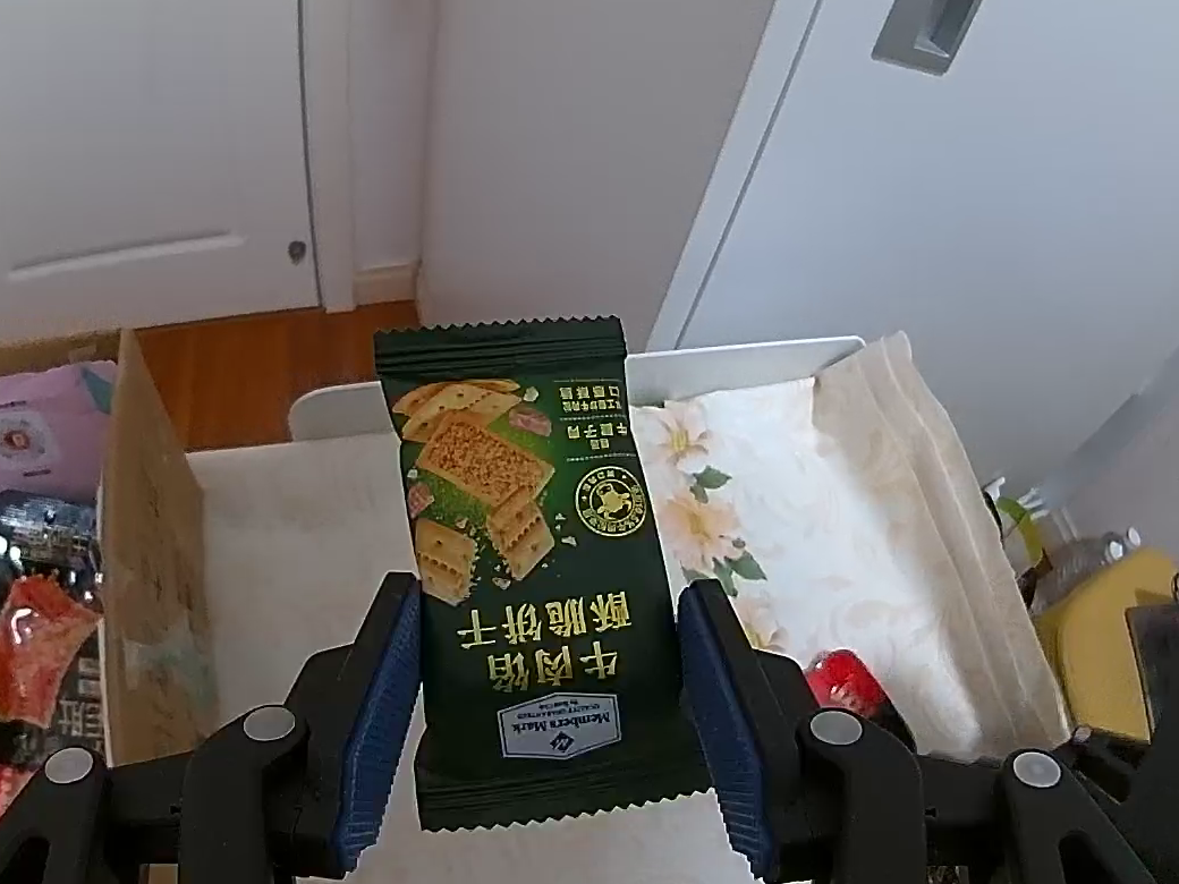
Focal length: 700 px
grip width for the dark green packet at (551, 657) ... 42 mm
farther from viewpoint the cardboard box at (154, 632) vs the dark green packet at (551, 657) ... the cardboard box
